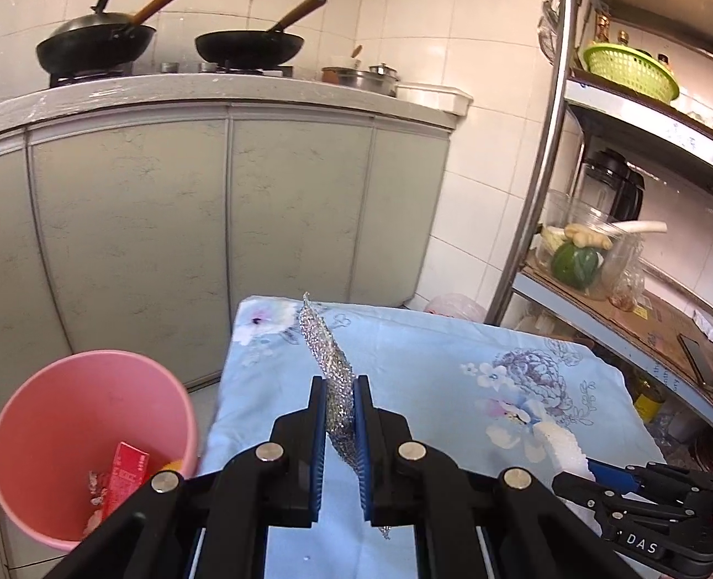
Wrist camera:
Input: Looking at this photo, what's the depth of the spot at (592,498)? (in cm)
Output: 14.9 centimetres
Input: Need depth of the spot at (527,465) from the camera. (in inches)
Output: 10.7 inches
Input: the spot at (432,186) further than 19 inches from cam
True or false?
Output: True
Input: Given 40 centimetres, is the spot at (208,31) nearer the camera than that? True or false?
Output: False
